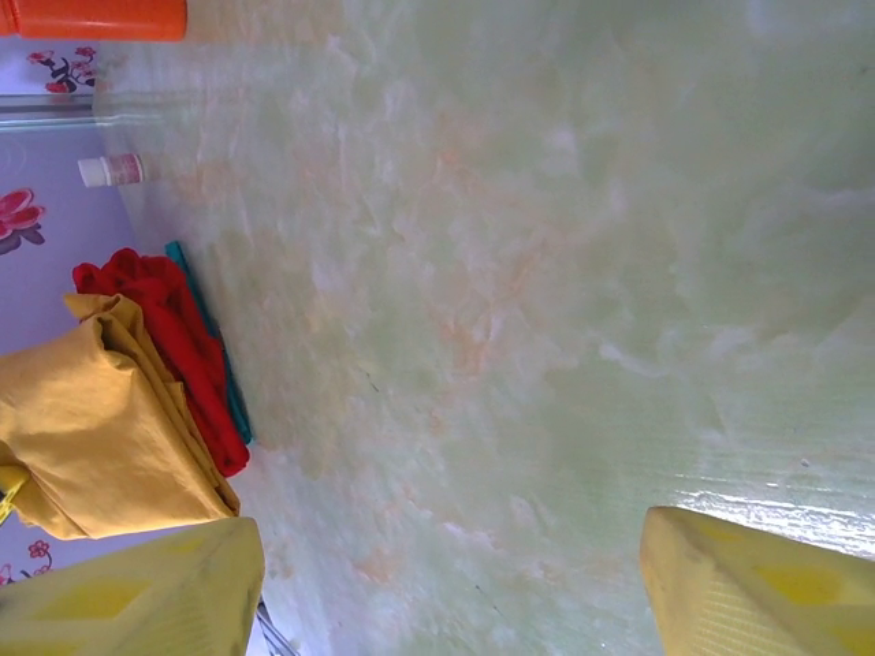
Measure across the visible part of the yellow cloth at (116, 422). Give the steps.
True span ≈ 15.2 cm
Edges: (27, 467), (182, 390)
Span in pixels = √((182 - 27)² + (467 - 390)²) = 173 px
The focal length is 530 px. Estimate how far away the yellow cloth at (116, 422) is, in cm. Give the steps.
Depth = focal length × true span / span in pixels = 530 × 15.2 / 173 = 46.6 cm
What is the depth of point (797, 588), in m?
0.072
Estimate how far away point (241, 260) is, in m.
0.381
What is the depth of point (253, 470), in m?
0.535
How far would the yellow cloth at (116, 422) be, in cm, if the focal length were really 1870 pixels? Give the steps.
Depth = focal length × true span / span in pixels = 1870 × 15.2 / 173 = 164.3 cm
